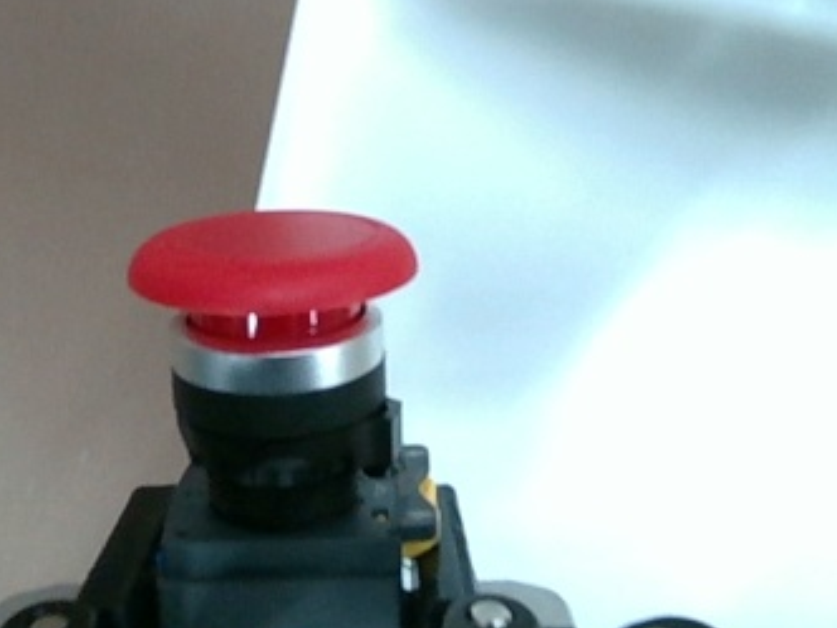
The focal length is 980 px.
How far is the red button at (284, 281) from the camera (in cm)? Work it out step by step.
Physical span ~ 3.7 cm
Edge pixels: (129, 281), (404, 281)
Apparent span = 404 - 129 = 275 px
Depth = focal length * physical span / apparent span = 980 * 3.7 / 275 = 13.2 cm
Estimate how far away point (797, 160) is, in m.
0.296
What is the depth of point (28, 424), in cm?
37.1
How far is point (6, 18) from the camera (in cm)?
34.5
